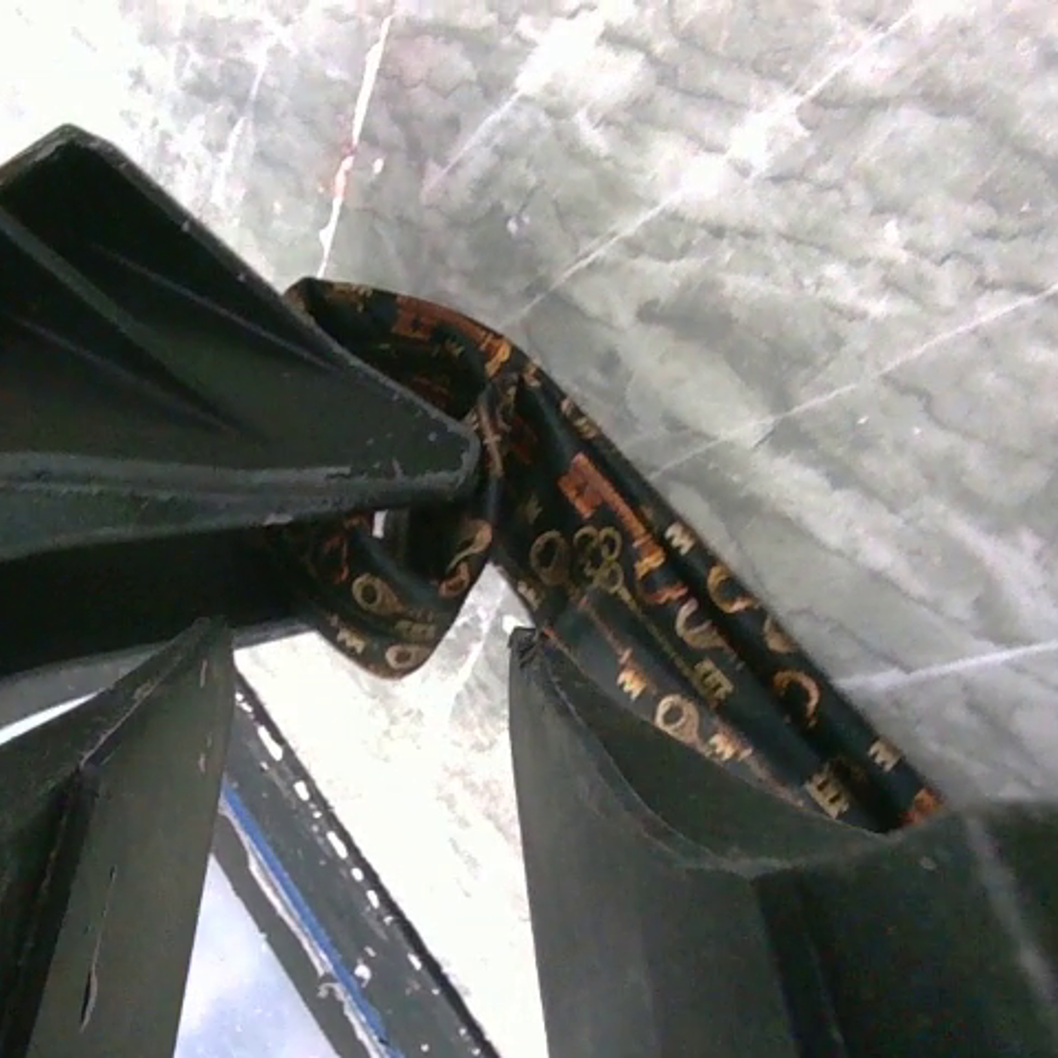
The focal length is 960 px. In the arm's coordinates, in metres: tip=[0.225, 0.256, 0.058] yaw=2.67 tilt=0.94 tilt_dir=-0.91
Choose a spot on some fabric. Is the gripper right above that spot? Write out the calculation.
Fabric: pixel (655, 618)
Spot straight below the gripper: (550, 556)
Offset right in the picture ≈ 0.023 m
Offset up in the picture ≈ -0.002 m
Picture right, in the arm's axes = (cos(yaw), sin(yaw)) = (cos(2.67), sin(2.67)) = (-0.891, 0.454)
Picture up, in the arm's axes = (-sin(yaw), cos(yaw)) = (-0.454, -0.891)
Move = offset right × picture right + offset up × picture up = 0.023 × (-0.891, 0.454) + (-0.002) × (-0.454, -0.891) = (-0.020, 0.012) m
Target = tip + move = (0.225, 0.256) + (-0.020, 0.012) = (0.205, 0.268) m
Length of the move = √((-0.020)² + 0.012²) = 0.023 m
Lined up (within 0.02 m)? 0.023 ≥ 0.02, so no
